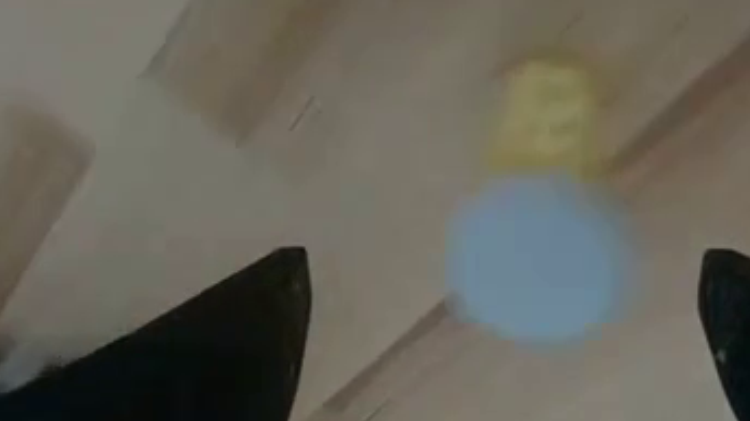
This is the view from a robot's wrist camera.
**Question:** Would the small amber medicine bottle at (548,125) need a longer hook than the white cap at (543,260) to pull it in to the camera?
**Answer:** Yes.

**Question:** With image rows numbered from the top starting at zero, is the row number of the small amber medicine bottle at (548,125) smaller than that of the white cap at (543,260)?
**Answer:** Yes.

